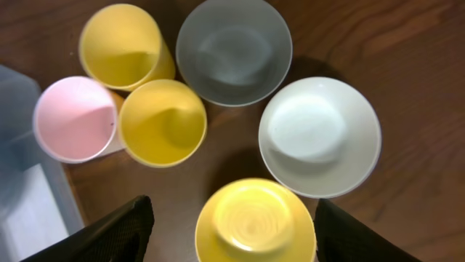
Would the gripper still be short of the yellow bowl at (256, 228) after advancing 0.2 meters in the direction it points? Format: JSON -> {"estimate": false}
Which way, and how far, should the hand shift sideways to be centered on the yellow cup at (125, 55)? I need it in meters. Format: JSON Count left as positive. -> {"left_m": 0.12}
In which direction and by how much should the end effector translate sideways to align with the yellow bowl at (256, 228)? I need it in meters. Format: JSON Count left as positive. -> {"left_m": -0.03}
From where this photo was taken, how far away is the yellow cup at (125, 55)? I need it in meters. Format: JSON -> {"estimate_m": 0.27}
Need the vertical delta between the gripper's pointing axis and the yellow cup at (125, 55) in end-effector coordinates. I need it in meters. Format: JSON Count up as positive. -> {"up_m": 0.04}
